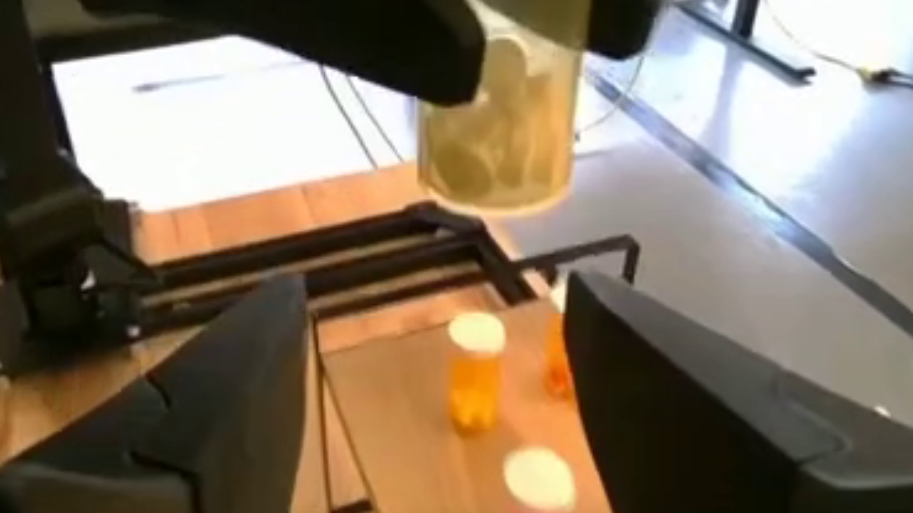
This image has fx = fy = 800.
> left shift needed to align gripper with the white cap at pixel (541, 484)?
No.
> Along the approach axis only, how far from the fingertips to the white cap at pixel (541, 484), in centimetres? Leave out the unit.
14.8
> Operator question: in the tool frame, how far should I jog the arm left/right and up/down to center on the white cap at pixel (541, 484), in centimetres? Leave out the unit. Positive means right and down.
5.3, 16.7
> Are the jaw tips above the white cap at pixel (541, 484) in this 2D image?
Yes.
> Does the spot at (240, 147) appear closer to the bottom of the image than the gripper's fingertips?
No.
